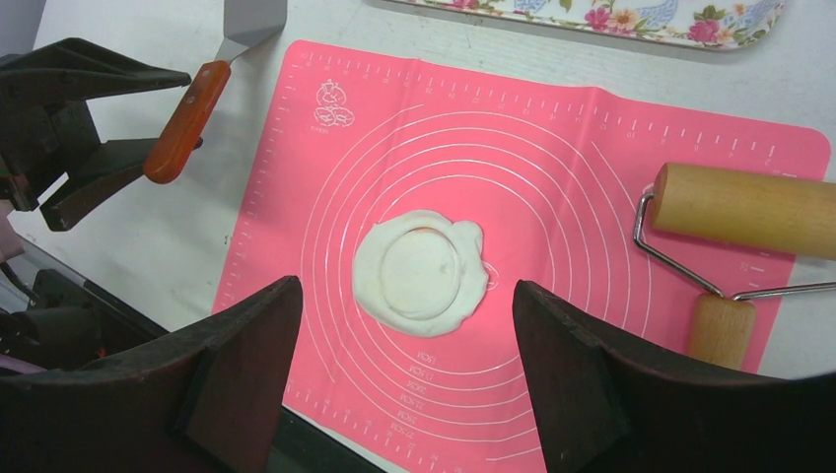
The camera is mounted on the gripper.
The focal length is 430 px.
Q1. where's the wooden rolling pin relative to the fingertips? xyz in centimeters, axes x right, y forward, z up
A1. (18.3, 7.2, 3.1)

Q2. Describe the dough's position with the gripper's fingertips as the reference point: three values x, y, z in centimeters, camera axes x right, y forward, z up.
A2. (0.7, 16.8, -1.3)

